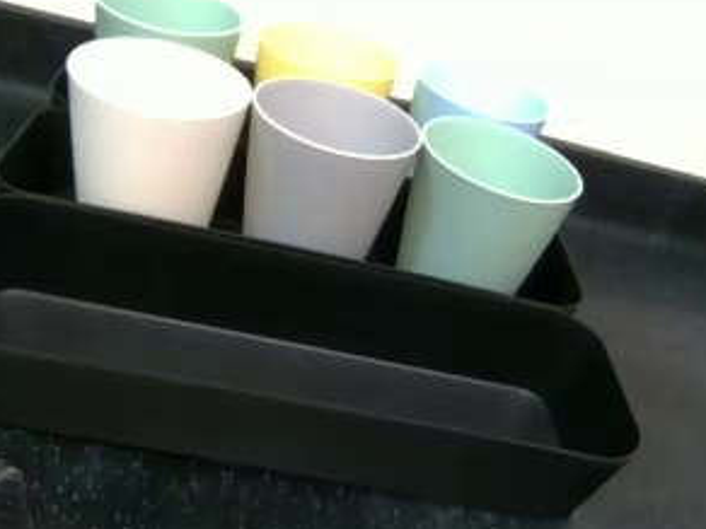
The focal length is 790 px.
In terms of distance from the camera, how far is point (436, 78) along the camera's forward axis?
17.03 inches

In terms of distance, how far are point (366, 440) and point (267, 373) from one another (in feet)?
0.24

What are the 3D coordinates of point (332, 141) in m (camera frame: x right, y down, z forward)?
(-0.010, -0.060, 0.383)

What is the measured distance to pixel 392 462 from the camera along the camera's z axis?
0.28 meters

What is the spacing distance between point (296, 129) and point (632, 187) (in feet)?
0.82

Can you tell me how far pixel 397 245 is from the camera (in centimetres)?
38.1

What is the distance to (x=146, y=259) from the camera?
0.32 m

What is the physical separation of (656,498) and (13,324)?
10.75 inches

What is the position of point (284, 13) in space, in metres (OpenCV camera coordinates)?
(-0.040, -0.147, 0.463)

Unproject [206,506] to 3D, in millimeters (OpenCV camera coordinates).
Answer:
(-50, 82, 265)

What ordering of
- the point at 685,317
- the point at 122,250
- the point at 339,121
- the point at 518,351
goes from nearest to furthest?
the point at 122,250
the point at 518,351
the point at 339,121
the point at 685,317

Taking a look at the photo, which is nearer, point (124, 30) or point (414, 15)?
point (124, 30)

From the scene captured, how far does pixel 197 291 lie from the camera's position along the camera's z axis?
1.075 feet

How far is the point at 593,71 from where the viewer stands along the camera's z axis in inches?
19.09

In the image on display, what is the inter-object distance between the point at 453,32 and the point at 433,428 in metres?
0.29

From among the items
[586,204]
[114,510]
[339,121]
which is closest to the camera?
[114,510]

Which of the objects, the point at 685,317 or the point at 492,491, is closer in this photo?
the point at 492,491

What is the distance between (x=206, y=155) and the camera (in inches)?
12.93

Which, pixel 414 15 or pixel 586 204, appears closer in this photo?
pixel 414 15

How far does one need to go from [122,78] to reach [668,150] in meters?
0.35

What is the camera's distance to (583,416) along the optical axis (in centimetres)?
32.5

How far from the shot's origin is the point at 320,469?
280 mm

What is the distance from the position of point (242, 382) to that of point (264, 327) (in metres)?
0.03
